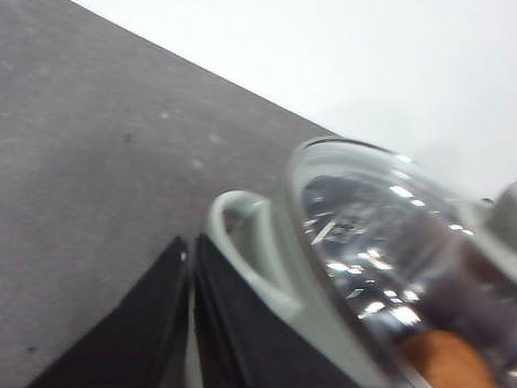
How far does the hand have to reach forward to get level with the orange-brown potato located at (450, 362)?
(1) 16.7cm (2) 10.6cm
2
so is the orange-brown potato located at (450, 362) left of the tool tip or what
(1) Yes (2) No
2
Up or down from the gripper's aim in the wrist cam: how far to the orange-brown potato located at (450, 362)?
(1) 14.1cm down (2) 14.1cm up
1
